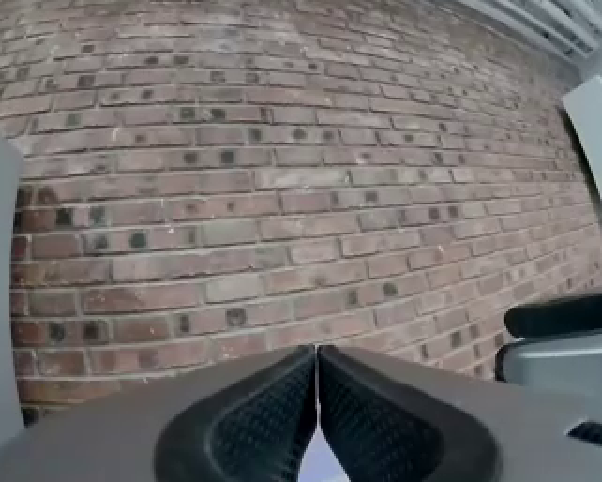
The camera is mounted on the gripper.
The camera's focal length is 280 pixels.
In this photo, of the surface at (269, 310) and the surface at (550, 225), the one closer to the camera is the surface at (269, 310).
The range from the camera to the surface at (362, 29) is 0.84 m.
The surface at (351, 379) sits 0.09 m from the camera.
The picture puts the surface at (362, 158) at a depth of 0.72 m.
